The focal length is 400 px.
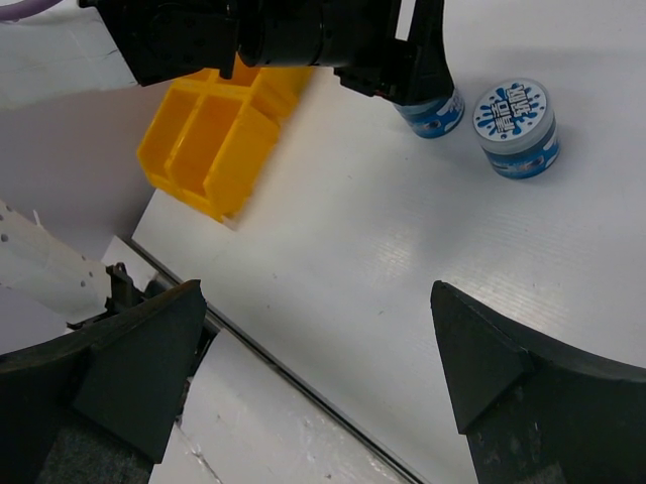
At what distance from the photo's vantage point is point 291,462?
419 millimetres

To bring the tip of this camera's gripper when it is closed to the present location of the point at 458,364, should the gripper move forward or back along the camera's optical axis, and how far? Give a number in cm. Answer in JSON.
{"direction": "back", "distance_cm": 3.3}

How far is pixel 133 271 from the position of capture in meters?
0.706

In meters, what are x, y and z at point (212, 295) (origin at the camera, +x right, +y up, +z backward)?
(-0.174, -0.083, -0.577)

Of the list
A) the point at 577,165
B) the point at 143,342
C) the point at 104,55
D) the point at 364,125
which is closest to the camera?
the point at 143,342

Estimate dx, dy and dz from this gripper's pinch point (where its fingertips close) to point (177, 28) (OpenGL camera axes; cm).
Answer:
(-8.8, 14.7, -8.9)

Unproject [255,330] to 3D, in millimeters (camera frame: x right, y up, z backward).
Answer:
(-98, -117, -510)

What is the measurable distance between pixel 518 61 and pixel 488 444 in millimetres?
431

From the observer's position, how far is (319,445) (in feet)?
1.332

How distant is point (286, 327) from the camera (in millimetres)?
484

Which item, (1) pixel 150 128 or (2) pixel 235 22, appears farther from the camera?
(1) pixel 150 128

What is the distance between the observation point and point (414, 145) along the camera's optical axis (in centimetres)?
45.9

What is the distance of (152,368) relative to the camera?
0.351 ft

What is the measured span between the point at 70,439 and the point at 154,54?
0.238m

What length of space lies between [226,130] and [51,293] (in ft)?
1.168

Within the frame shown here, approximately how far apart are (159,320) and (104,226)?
0.768 meters

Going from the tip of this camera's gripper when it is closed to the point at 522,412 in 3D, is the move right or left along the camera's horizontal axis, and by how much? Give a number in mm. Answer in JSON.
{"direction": "right", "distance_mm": 44}

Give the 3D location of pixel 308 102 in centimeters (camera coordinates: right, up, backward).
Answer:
(-3.5, 20.3, -58.7)

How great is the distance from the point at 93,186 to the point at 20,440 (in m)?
0.786

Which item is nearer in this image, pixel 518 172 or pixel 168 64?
pixel 168 64

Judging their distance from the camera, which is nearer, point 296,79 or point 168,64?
point 168,64

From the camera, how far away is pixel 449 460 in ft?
1.110

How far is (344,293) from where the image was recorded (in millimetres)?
451

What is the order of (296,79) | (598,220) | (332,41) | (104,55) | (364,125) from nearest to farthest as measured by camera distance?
(104,55) < (332,41) < (598,220) < (364,125) < (296,79)

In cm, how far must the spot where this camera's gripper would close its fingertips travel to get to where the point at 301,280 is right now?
34.6

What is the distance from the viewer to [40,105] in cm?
63.5

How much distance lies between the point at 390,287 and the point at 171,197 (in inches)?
19.18
